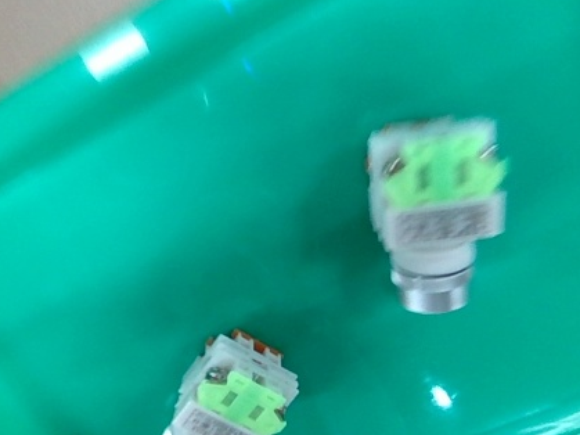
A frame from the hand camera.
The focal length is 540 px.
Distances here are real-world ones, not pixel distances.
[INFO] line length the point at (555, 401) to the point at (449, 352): 2.3 inches
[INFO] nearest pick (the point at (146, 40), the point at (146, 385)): the point at (146, 40)
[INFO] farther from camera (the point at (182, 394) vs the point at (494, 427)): the point at (494, 427)
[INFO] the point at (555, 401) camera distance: 9.7 inches
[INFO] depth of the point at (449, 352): 9.2 inches
